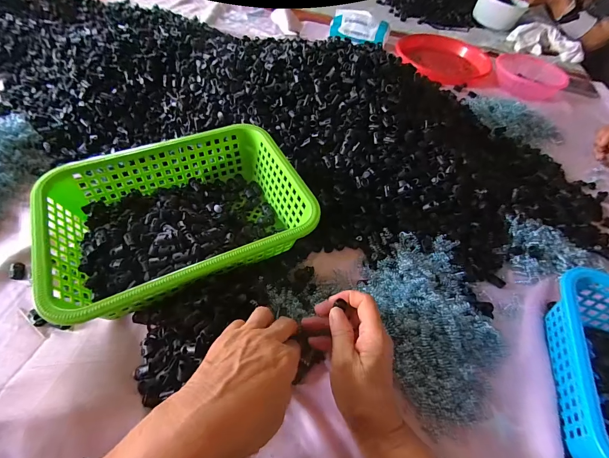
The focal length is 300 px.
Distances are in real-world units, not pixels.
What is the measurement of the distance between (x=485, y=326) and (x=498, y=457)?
130mm

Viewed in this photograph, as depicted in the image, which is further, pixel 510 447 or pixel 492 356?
pixel 492 356

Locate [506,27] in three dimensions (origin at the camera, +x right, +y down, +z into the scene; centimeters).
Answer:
(69.0, -68.9, 105.5)

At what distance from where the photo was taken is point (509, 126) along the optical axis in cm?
65.5

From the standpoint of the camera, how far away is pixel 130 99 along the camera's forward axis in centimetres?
52.4

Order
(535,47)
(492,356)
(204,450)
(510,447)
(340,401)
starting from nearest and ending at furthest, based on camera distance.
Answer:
(204,450) < (340,401) < (510,447) < (492,356) < (535,47)

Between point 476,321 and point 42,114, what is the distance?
2.416 feet

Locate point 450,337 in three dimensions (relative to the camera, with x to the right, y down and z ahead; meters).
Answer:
(0.165, 0.123, 0.350)

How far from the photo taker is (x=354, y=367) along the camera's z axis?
0.902 feet

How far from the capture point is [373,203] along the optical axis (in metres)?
0.445

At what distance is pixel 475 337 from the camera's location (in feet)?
1.201

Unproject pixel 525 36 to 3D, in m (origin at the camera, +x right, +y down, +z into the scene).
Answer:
(0.693, -0.607, 0.973)

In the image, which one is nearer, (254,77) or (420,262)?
(420,262)

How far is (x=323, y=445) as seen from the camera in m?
0.297

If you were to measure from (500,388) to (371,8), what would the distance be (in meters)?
1.239

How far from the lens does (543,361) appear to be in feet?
1.210

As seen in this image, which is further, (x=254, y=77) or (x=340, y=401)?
(x=254, y=77)

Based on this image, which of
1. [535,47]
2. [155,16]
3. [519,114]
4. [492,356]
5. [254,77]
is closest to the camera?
[492,356]

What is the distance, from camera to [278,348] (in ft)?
0.828

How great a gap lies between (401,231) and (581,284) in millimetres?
211

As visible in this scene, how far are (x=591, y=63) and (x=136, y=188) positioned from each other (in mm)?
1452

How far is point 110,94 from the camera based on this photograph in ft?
1.708

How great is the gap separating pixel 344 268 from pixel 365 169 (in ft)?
0.483
